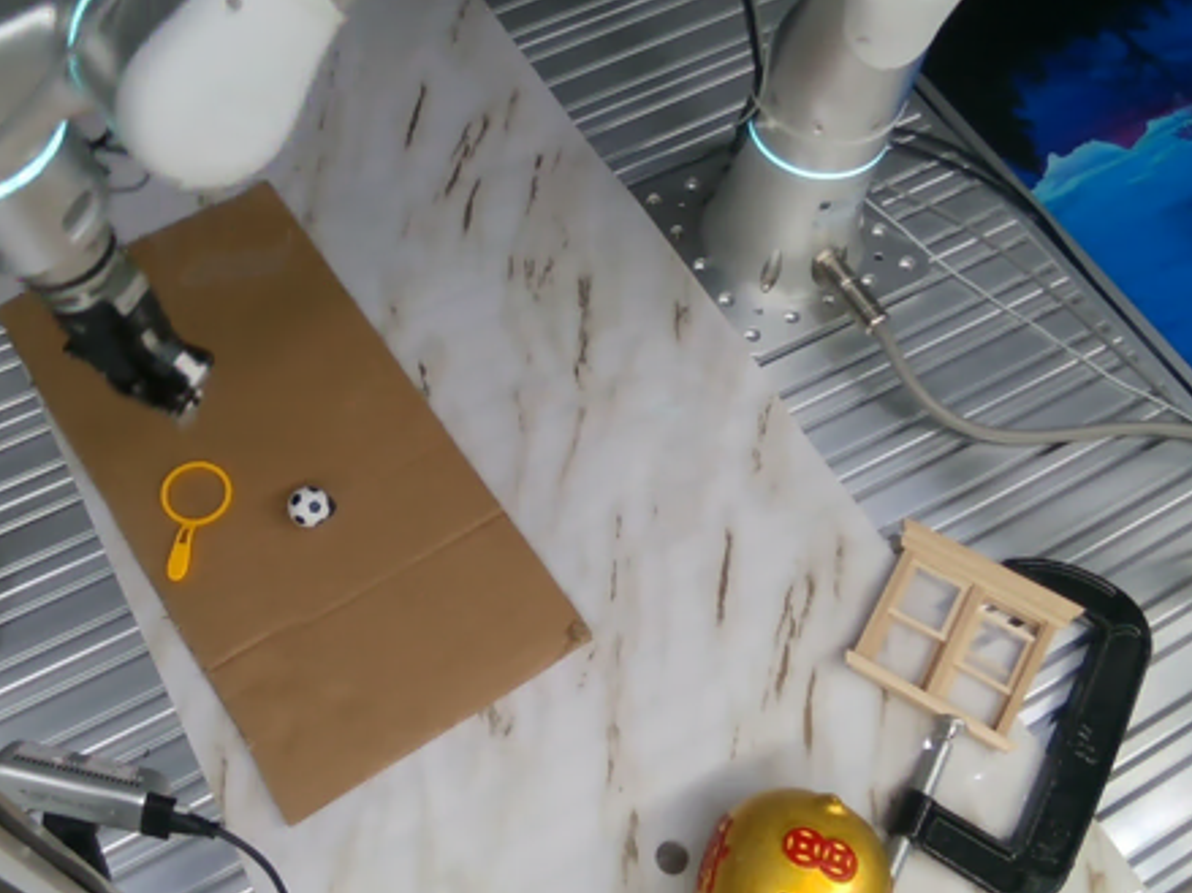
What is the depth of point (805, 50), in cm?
98.3
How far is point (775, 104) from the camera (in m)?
1.043
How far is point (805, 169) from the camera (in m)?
1.073
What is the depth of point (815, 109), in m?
1.015
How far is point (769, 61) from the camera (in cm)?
103.4
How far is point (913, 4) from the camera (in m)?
0.909
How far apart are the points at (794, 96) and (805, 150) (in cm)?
5.3
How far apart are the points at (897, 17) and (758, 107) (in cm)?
17.0
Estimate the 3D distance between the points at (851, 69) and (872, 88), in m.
0.031
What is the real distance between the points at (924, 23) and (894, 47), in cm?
2.6
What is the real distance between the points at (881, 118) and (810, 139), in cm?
5.8
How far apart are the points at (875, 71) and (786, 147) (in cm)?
11.0
